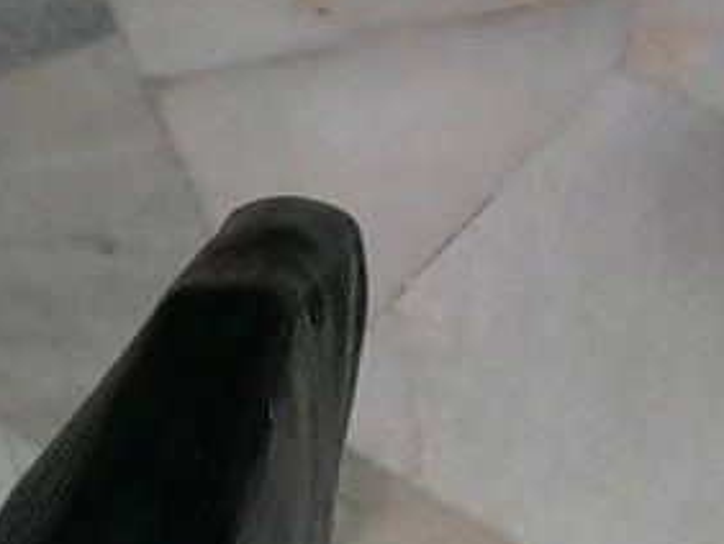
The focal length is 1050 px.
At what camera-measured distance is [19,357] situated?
2.641 feet

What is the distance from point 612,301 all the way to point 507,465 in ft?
0.430

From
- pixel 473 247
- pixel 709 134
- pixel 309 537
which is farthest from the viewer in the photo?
pixel 473 247

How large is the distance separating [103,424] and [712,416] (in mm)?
617

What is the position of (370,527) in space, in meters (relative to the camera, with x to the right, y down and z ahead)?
(0.009, 0.171, 0.734)

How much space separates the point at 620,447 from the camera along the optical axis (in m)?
0.659

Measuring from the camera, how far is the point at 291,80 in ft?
2.231

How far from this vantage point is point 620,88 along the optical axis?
0.613 metres

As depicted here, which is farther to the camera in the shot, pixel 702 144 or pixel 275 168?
pixel 275 168

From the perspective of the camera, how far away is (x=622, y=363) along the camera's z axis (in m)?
0.646

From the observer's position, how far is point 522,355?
668 mm

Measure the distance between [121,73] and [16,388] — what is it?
24.9 cm

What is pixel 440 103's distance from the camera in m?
0.651

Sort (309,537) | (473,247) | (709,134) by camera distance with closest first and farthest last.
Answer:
(309,537) → (709,134) → (473,247)

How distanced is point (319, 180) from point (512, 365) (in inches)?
6.75

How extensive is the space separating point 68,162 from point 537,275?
1.085ft

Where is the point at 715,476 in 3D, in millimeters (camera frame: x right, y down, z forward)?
(219, 128, 641)

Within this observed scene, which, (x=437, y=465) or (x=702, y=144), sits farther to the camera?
(x=437, y=465)

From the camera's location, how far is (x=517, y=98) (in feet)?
2.082

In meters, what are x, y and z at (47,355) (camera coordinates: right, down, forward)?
(-0.217, 0.057, 0.795)

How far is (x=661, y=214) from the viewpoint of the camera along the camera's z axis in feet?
2.033

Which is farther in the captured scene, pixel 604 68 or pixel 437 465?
pixel 437 465

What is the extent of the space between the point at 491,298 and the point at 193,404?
1.993ft
